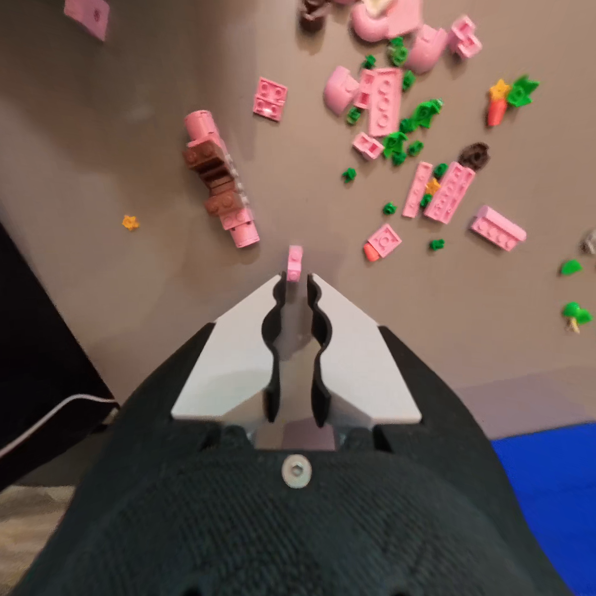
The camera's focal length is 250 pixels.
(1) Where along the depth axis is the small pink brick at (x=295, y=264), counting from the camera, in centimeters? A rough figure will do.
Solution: The small pink brick at (x=295, y=264) is at a depth of 15 centimeters.
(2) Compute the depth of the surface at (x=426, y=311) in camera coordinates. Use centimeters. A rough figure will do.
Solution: Seen from the camera, the surface at (x=426, y=311) lies at a depth of 19 centimeters.
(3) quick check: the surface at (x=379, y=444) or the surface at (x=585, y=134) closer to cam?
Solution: The nearer to the camera, of the surface at (x=379, y=444) and the surface at (x=585, y=134), is the surface at (x=379, y=444).
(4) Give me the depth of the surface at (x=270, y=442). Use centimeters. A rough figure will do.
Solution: From the lens, the surface at (x=270, y=442) is about 23 centimeters away.
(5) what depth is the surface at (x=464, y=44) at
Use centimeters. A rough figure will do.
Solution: The surface at (x=464, y=44) is at a depth of 13 centimeters.
